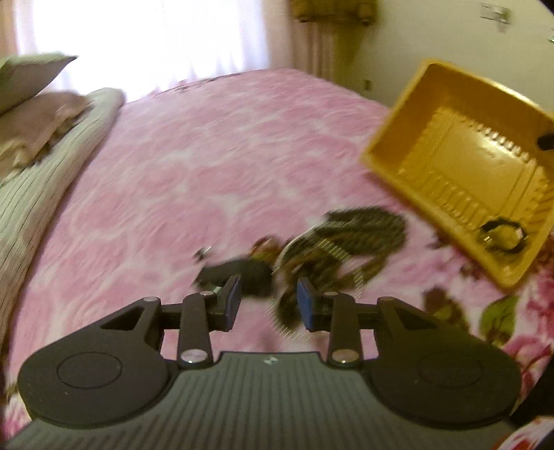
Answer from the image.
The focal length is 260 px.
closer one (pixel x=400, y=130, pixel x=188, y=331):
pixel x=188, y=331
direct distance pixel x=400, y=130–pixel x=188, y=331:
37 centimeters
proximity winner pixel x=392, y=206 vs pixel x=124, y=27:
pixel x=392, y=206
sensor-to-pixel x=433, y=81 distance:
29 centimeters
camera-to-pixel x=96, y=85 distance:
131 centimeters
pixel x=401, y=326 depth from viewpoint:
7 centimeters
